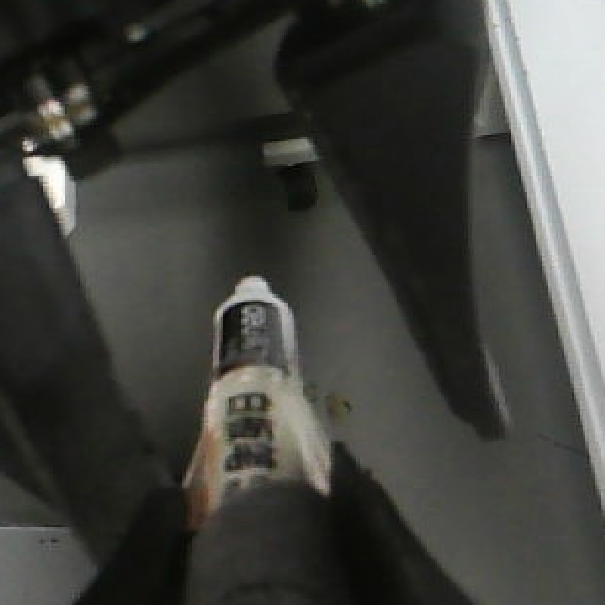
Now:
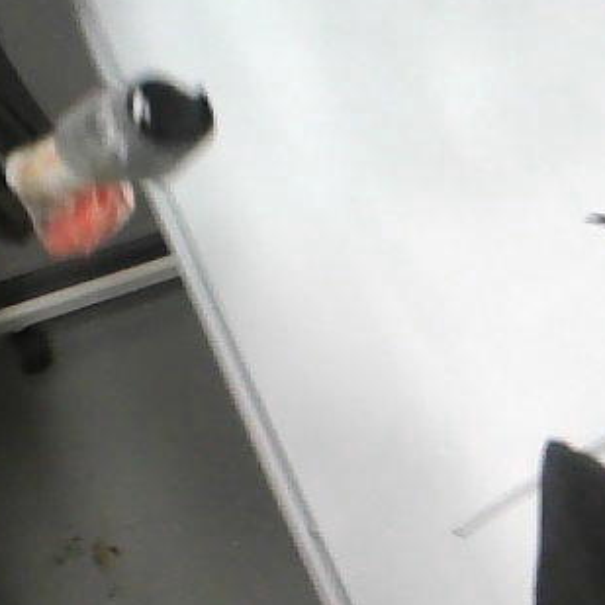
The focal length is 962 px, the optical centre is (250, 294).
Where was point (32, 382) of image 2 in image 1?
[295, 218]
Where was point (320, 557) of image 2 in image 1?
out of view
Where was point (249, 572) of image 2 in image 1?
[481, 460]
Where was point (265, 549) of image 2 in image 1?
[502, 441]
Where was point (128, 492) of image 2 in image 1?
[371, 351]
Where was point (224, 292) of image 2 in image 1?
[577, 216]
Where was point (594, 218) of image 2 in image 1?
out of view
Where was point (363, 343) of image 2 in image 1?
out of view
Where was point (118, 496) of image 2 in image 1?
[361, 352]
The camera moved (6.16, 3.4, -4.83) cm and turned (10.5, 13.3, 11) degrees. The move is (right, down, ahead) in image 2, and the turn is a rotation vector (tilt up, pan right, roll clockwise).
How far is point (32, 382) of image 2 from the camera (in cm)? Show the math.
In image 1: (295, 218)
Lens distortion: small
With the camera's turn undone = (295, 218) rotated by (-10.5, -13.3, -11) degrees = (72, 409)
Parallax in x = 72 − 32 = 40 px
Pixels from centre = 72 − 250 = -178 px
Depth = (focal length × move right − pixels from centre × move ahead) / parallax = (962 × 6.16 − (-178) × (-4.83)) / 40 = (5925.92 − 859.74) / 40 = 5066.18 / 40 = 126.7 cm
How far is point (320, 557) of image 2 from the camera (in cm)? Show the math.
In image 1: out of view, so can't triangulate
Depth by eye ≈ 48.4 cm
